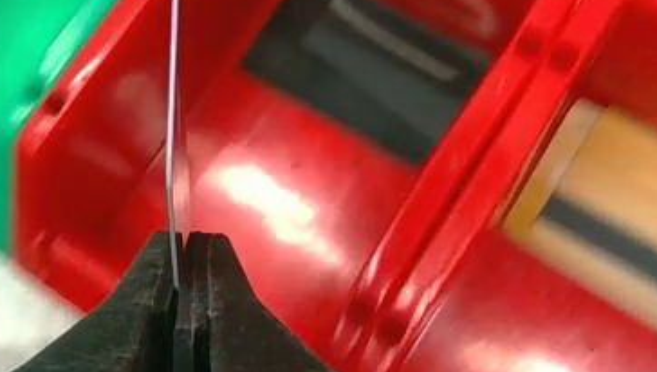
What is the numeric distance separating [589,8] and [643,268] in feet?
0.326

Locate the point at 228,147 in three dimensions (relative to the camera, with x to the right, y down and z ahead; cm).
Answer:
(-4.0, -1.5, 30.4)

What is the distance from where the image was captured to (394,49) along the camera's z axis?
1.006 feet

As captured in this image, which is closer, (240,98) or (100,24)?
(100,24)

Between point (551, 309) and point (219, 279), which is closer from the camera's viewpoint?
point (219, 279)

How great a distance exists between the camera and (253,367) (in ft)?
0.275

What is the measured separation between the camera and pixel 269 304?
0.949ft

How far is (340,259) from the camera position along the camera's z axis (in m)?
0.291

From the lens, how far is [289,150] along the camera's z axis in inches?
11.88

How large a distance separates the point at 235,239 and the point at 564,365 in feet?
0.397

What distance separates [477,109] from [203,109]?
0.126 meters

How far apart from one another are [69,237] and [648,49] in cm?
19.8

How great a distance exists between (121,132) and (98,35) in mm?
44

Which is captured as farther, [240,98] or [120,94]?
[240,98]

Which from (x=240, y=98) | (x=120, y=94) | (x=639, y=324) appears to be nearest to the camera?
(x=120, y=94)

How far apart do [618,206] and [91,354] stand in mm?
232

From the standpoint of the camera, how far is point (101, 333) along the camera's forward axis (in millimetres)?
92

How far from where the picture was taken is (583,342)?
0.903ft

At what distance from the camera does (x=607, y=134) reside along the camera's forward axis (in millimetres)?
286

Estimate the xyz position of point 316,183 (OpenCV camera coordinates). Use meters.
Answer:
(-0.005, -0.001, 0.298)

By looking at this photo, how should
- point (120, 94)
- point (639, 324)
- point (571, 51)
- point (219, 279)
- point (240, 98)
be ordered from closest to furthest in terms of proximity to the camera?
point (219, 279)
point (571, 51)
point (120, 94)
point (639, 324)
point (240, 98)

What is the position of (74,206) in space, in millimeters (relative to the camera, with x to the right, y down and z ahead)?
(-90, 7, 268)

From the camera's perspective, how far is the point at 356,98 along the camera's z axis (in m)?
0.304
